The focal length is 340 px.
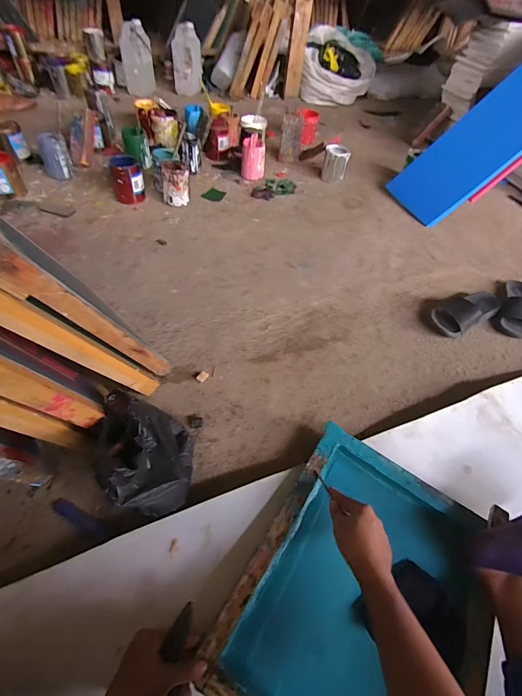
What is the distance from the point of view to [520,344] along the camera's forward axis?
939 mm

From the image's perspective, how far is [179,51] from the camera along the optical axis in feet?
5.70

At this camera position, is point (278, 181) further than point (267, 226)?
Yes

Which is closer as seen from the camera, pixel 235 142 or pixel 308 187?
pixel 308 187

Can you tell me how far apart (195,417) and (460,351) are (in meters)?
0.72

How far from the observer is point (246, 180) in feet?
4.64

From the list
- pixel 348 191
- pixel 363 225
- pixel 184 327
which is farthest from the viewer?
pixel 348 191

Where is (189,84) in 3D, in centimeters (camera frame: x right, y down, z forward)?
(-39.9, -147.0, 186.9)

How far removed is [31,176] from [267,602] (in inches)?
60.92

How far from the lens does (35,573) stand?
21.11 inches

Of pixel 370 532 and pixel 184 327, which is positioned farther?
pixel 184 327

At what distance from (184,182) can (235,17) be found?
1.59m

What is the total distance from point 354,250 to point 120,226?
813mm

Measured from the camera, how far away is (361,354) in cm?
88.5

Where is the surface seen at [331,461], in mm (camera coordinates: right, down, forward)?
(141, 227, 672)

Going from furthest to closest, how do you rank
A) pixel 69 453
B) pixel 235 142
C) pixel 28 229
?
pixel 235 142 → pixel 28 229 → pixel 69 453

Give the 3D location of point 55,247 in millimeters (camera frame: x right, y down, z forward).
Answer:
(-627, -308, 1027)

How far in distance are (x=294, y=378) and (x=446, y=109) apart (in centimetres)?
161.8

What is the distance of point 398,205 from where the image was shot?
1.37 metres

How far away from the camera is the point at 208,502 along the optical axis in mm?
608

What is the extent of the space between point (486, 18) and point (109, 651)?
2.37 m

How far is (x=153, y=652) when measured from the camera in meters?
0.43

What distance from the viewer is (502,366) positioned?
2.893 feet
